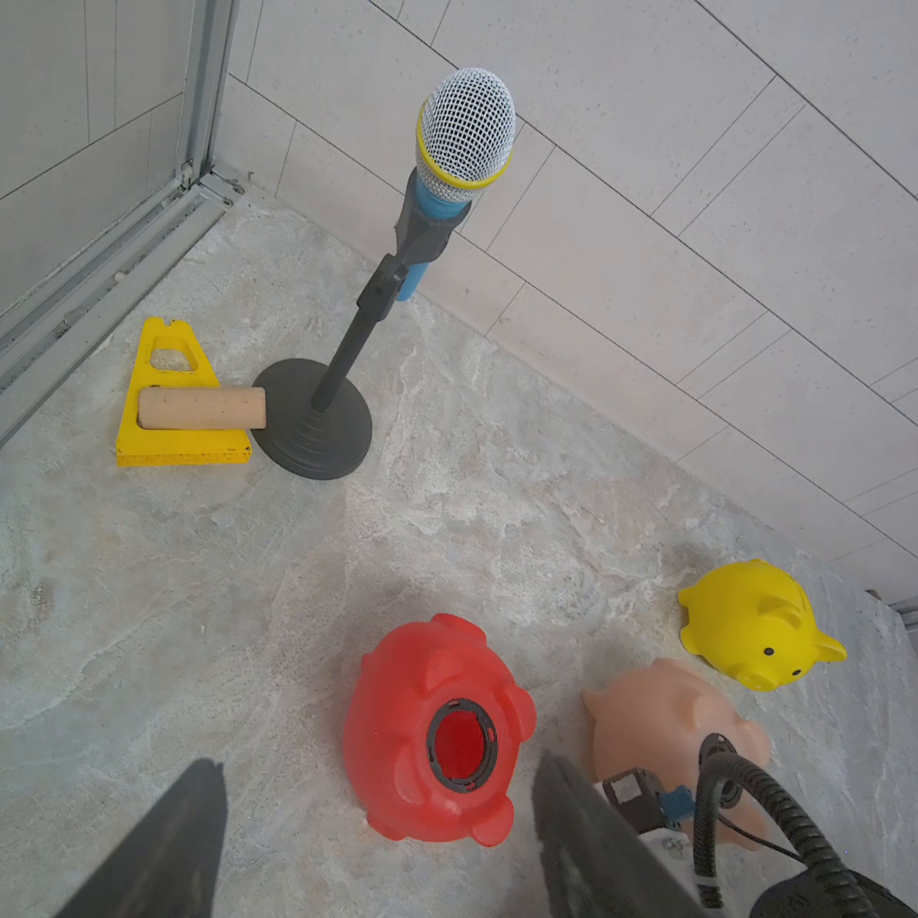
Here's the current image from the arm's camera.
How far is the peach piggy bank @ <658, 709> in front of your fingers, counting only the gripper's forward direction in millimetres?
195

Is the peach piggy bank @ <658, 709> leftwards compared to the claw?
no

